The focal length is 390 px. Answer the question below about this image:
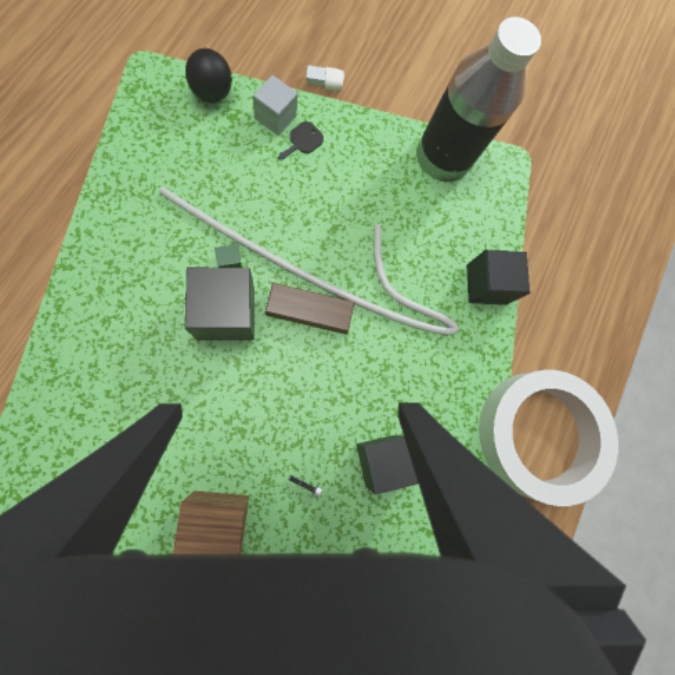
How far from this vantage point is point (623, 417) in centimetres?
131.3

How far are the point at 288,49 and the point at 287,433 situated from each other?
0.366 m

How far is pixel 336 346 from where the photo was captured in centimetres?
33.2

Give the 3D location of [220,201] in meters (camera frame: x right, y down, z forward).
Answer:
(-0.104, -0.120, 0.343)

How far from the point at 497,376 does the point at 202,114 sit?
35.6 centimetres

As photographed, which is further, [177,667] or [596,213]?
[596,213]

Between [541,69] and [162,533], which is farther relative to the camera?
[541,69]

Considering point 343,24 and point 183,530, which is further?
point 343,24

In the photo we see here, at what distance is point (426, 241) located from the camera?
0.365 meters

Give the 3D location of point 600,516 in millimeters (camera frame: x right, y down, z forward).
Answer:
(811, 555, 1235)

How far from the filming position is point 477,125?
309 millimetres

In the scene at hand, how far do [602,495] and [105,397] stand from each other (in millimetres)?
1455

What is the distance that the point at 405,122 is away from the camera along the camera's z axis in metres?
0.387

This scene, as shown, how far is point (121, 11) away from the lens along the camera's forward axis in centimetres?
36.6

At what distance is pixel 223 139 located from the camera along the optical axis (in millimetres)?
355

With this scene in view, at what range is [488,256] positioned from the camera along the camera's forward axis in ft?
1.079

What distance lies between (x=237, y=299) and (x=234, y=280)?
1.5cm
